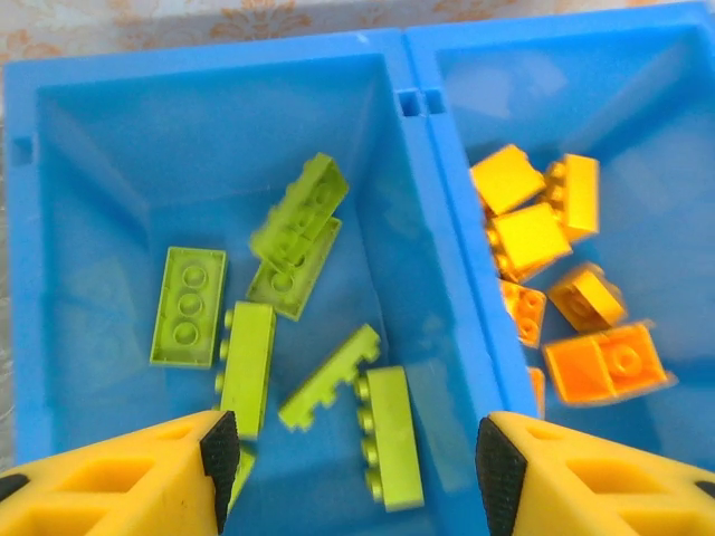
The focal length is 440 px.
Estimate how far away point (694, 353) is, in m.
0.227
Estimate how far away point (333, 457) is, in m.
0.238
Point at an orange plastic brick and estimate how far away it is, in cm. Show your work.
Pixel: (611, 365)
Opposite edges: (553, 379), (657, 354)
Apparent span = sqrt((657 - 553)**2 + (379 - 354)**2) = 107 px
Real span ~ 5.4 cm
Depth = focal length * real span / apparent span = 440 * 5.4 / 107 = 22.2 cm
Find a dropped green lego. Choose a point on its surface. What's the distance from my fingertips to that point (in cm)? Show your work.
Where the fingertips would meet: at (357, 431), depth ~ 9.4 cm
Dropped green lego: at (296, 222), depth ~ 23.8 cm
Ahead = object depth - fingertip depth = 23.8 - 9.4 = 14.4 cm
Right of the fingertips ~ -3.1 cm
Down from the fingertips ~ -6.0 cm
Total distance = sqrt(ahead**2 + right**2 + down**2) = sqrt(14.4**2 + (-3.1)**2 + (-6.0)**2) = 15.9 cm
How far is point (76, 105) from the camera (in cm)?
16.9
